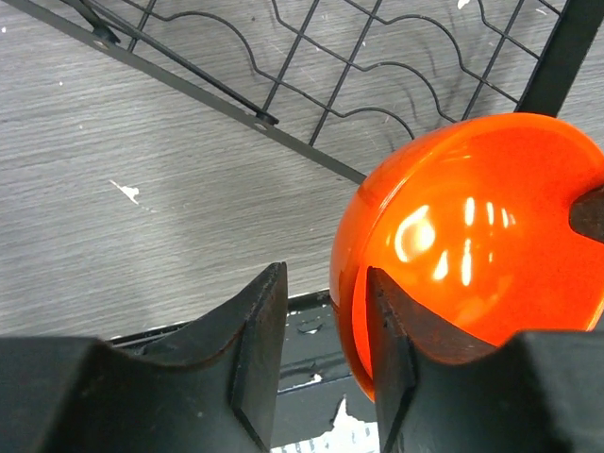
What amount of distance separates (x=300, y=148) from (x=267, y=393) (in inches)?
8.32

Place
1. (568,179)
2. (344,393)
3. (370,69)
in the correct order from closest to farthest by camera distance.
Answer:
1. (568,179)
2. (370,69)
3. (344,393)

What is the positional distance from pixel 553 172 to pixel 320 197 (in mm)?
179

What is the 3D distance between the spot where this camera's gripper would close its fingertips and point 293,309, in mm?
166

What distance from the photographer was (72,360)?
0.113 feet

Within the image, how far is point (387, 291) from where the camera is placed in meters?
0.113

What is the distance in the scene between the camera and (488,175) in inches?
5.96

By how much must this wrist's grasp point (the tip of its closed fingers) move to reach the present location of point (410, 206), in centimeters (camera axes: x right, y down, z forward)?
(3.4, -2.7, 0.8)

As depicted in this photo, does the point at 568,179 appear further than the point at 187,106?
No

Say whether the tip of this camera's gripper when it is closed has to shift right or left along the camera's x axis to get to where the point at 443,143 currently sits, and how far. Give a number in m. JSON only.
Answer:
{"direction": "right", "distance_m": 0.032}

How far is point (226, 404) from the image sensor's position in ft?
0.222

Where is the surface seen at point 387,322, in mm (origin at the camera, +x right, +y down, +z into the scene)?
(20, 22, 93)

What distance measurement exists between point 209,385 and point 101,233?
10.51 inches

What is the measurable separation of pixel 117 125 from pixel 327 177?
149mm

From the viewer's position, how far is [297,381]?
1.022ft

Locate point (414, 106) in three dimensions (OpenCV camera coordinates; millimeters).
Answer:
(85, -90, 301)

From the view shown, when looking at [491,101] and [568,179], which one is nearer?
[568,179]

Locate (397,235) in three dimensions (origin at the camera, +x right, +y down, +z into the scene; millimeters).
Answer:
(38, 4, 159)

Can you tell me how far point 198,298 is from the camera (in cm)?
30.2

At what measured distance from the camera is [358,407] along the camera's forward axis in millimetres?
316

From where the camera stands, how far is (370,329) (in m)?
0.127

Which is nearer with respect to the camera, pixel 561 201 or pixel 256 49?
pixel 561 201

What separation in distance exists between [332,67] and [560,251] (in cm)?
20.5

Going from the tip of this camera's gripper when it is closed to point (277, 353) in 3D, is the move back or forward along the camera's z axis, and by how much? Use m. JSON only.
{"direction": "back", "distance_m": 0.019}

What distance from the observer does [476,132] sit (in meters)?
0.118

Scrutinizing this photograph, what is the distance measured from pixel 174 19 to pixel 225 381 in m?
0.283

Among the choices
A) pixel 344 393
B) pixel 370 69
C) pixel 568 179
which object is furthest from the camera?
pixel 344 393
